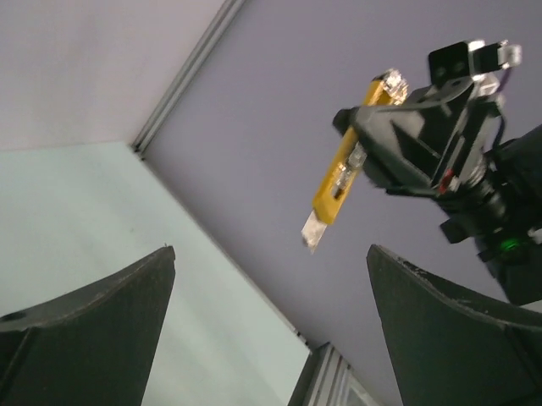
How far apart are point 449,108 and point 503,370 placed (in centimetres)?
23.7

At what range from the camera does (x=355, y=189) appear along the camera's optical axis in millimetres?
734

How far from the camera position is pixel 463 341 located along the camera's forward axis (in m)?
0.07

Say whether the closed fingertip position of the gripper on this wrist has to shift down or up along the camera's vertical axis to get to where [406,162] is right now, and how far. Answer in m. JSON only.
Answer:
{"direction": "up", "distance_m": 0.048}

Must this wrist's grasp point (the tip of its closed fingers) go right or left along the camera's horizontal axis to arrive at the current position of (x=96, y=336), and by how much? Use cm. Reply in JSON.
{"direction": "left", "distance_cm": 4.4}

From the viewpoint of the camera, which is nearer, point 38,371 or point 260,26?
point 38,371

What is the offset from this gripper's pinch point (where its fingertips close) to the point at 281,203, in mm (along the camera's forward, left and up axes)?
(658, -20, 23)

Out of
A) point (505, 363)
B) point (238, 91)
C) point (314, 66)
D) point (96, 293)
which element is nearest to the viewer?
point (505, 363)

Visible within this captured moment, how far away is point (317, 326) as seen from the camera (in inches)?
33.74

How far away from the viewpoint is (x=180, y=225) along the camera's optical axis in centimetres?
77.7

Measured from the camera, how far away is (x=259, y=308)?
0.77 m

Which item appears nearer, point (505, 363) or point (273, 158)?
point (505, 363)

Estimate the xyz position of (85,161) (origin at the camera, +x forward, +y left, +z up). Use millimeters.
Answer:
(705, 406, 96)

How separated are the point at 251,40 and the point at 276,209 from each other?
0.39m

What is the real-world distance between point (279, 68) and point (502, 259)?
23.17 inches

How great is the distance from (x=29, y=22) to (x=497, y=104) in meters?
0.57

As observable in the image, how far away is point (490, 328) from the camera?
66mm

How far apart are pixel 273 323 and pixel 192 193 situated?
39.8cm

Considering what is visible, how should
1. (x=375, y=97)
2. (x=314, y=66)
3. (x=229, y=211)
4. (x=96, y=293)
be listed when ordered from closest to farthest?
(x=96, y=293), (x=375, y=97), (x=314, y=66), (x=229, y=211)

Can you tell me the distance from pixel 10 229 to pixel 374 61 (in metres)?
0.71

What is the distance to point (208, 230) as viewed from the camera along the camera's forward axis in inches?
34.48

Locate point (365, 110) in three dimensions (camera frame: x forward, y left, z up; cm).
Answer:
(22.0, -6.1, 6.4)

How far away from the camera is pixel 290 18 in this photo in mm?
700

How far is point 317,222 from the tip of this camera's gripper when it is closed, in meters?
0.07

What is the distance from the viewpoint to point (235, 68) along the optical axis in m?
0.77

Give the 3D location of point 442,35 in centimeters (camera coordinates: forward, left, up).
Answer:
(61.4, -31.6, 31.8)

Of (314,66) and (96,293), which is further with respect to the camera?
(314,66)
